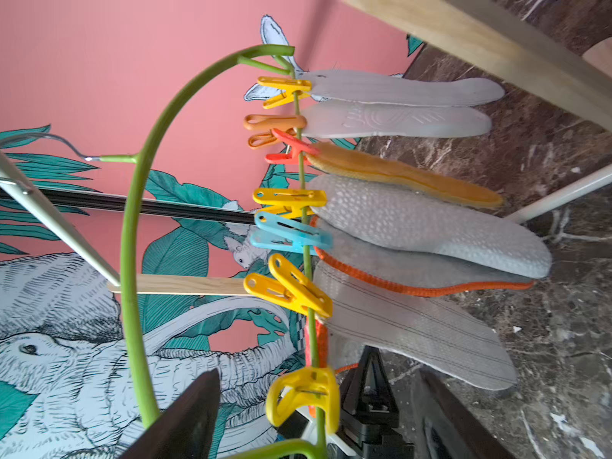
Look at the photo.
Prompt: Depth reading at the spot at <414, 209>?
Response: 197 millimetres

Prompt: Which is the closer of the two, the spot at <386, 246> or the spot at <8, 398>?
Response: the spot at <386, 246>

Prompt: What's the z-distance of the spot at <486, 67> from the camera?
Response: 110 millimetres

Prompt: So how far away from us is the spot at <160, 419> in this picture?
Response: 69 millimetres

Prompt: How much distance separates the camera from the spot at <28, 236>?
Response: 735 millimetres

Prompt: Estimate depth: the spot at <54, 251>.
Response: 741 millimetres

